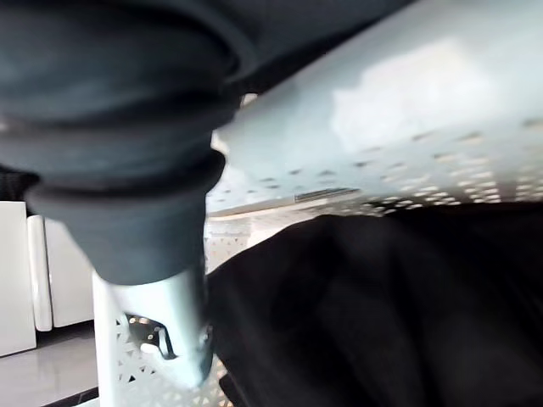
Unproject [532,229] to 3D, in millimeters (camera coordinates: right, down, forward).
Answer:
(89, 5, 83)

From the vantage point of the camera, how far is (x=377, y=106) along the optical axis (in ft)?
0.16

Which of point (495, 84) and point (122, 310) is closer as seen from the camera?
point (495, 84)

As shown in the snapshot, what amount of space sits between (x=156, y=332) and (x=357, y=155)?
0.248 ft

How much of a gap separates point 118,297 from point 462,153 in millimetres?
93

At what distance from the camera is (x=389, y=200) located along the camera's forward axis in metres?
0.09

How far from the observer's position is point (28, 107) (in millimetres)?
35

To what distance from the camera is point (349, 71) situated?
4.6cm

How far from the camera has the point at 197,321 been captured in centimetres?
7.8

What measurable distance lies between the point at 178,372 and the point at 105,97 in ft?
0.28

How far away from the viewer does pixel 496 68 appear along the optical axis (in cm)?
3.8

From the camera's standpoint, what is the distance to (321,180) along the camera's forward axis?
85 millimetres

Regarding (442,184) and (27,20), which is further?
(442,184)

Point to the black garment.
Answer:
[382,305]

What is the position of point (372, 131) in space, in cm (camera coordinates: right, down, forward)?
(2.4, -1.8, 5.6)

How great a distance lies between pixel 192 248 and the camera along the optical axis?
0.202ft

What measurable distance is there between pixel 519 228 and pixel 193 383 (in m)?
0.12
